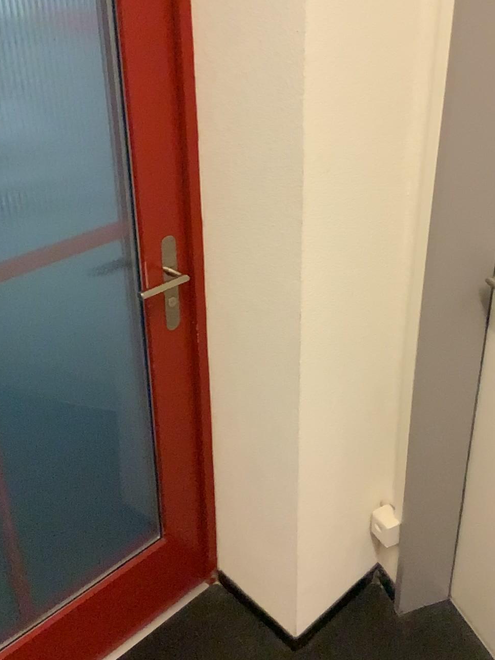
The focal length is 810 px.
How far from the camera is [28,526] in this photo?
71.3 inches

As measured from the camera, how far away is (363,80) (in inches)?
57.4

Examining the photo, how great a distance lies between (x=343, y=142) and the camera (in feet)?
4.90

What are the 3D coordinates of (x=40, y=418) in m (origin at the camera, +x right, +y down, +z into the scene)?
(-0.43, 0.18, 1.74)

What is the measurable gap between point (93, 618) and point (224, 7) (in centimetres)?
145

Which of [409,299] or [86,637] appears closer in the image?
[409,299]

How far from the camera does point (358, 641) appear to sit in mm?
2131

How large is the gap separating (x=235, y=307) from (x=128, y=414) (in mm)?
376

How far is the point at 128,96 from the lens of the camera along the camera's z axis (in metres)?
1.55

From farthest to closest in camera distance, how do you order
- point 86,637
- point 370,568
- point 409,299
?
point 370,568, point 86,637, point 409,299

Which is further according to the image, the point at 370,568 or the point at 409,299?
the point at 370,568

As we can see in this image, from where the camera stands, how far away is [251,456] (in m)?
1.94

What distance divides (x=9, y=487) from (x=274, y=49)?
3.39 feet

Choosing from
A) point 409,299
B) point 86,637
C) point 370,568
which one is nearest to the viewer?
point 409,299

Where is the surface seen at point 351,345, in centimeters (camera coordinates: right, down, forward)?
(23, 3, 177)

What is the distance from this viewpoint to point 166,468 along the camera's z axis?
2055mm

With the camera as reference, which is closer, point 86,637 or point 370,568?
point 86,637

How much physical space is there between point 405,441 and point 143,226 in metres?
0.79

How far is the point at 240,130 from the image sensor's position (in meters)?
1.53

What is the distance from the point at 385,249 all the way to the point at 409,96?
325mm

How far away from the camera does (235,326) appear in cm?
179

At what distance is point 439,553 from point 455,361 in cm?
59

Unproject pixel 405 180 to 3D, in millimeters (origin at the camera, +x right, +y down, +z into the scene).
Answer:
(328, -311, 1668)
